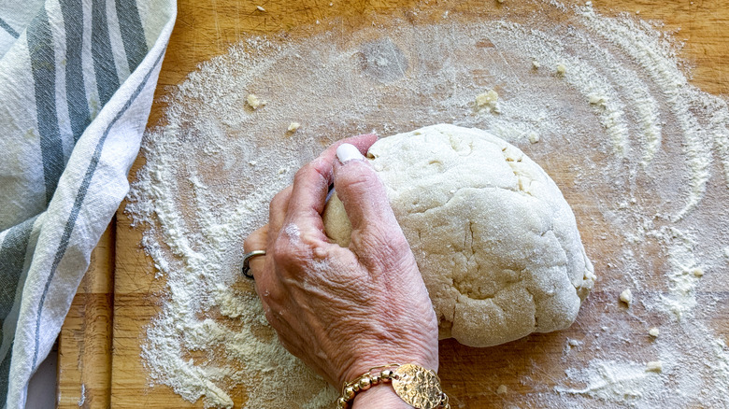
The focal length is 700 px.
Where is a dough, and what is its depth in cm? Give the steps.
Pixel: (480, 232)
Edge pixels: (387, 137), (568, 324)
Span in the image = √((568 - 387)² + (324 - 137)²) = 260 px
Physical span ≈ 18.0 cm
Depth = focal length × physical span / span in the image = 700 × 18.0 / 260 = 48.5 cm
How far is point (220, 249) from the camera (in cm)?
56.6
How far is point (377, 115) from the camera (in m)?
0.58
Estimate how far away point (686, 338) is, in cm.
55.0
